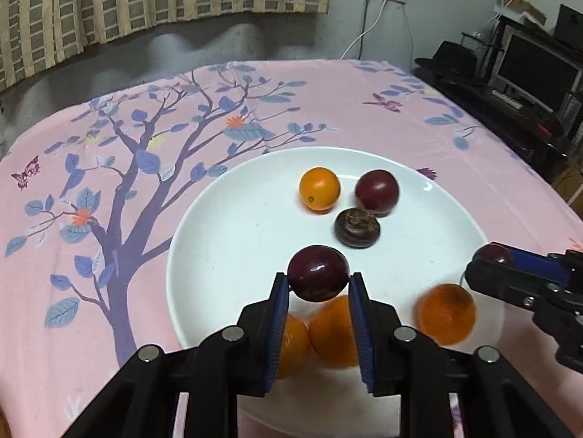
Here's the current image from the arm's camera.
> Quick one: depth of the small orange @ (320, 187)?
234 millimetres
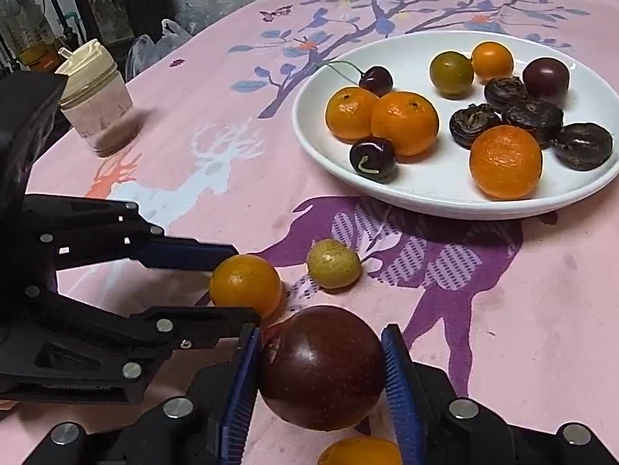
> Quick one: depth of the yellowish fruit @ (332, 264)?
194 millimetres
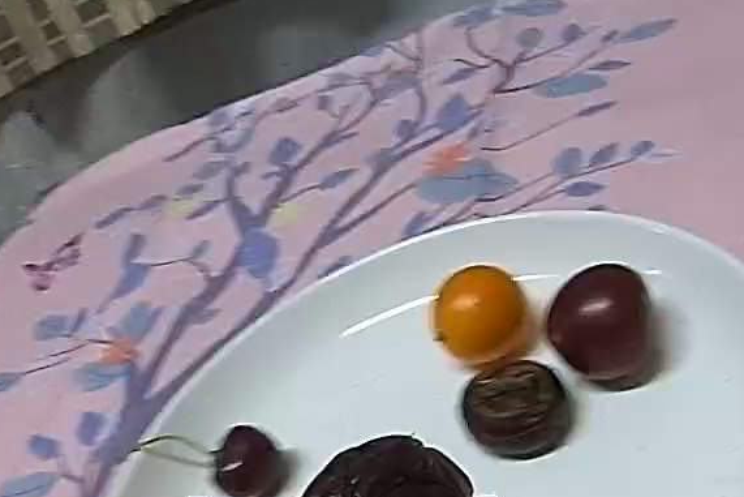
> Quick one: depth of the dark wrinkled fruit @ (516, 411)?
262 millimetres
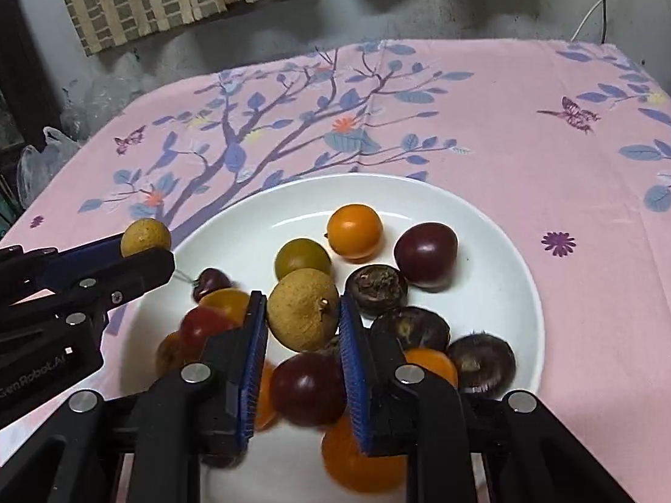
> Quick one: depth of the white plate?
149 millimetres
